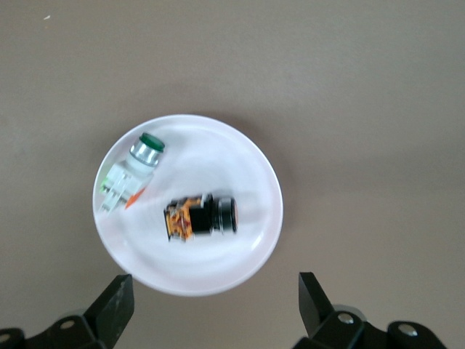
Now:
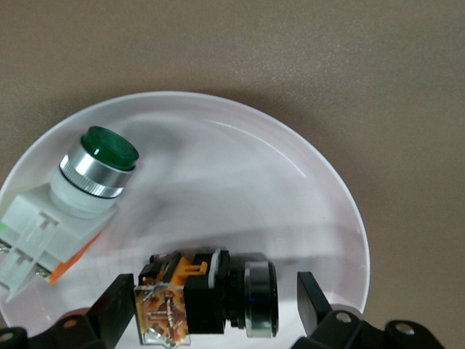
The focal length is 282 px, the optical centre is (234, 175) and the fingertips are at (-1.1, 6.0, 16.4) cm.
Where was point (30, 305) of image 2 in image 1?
[113, 225]
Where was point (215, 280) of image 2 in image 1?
[204, 204]
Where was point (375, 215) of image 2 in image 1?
[289, 182]
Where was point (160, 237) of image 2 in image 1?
[176, 189]
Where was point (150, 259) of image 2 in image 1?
[171, 200]
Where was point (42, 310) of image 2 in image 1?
[118, 228]
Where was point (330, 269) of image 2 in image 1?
[262, 204]
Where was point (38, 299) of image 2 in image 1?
[117, 222]
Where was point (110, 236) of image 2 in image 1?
[150, 190]
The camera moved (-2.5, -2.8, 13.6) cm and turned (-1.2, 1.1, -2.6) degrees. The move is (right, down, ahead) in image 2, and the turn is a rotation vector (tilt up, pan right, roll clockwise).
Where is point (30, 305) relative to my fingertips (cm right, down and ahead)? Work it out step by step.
In image 1: (113, 225)
Lens distortion: small
Without the rotation = (113, 225) rotated by (1.2, -1.1, 2.6) degrees = (105, 214)
Disparity in y = 214 - 305 = -91 px
Pixels from centre = 214 - 175 = 39 px
Depth = (focal length · move down - pixels from centre · move ahead) / disparity = (282 · (-2.8) - 39 · 13.6) / (-91) = (-789.6 - 530.4) / (-91) = -1320 / (-91) = 14.5 cm
Right of the camera ≈ -10.6 cm
Down from the camera ≈ 6.8 cm
Offset = (right, down, depth) - fingertips = (-10.6, 6.8, 14.5) - (-1.1, 6.0, 16.4) = (-9.5, 0.8, -1.9) cm
Between the fingers? no
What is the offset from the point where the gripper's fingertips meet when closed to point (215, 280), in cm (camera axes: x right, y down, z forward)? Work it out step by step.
In image 1: (204, 204)
Lens distortion: small
Without the rotation = (204, 204) rotated by (1.2, -1.1, 2.6) degrees = (197, 197)
Disparity in y = 197 - 280 = -83 px
Pixels from centre = 197 - 175 = 22 px
Depth = (focal length · move down - pixels from centre · move ahead) / disparity = (282 · (-2.8) - 22 · 13.6) / (-83) = (-789.6 - 299.2) / (-83) = -1088.8 / (-83) = 13.1 cm
Right of the camera = (x - centre x) · depth / focal length = (215 - 234) · 13.1 / 282 = -0.9 cm
Down from the camera = (y - centre y) · depth / focal length = (280 - 175) · 13.1 / 282 = 4.9 cm
Offset = (right, down, depth) - fingertips = (-0.9, 4.9, 13.1) - (-1.1, 6.0, 16.4) = (0.2, -1.1, -3.3) cm
Between the fingers? maybe
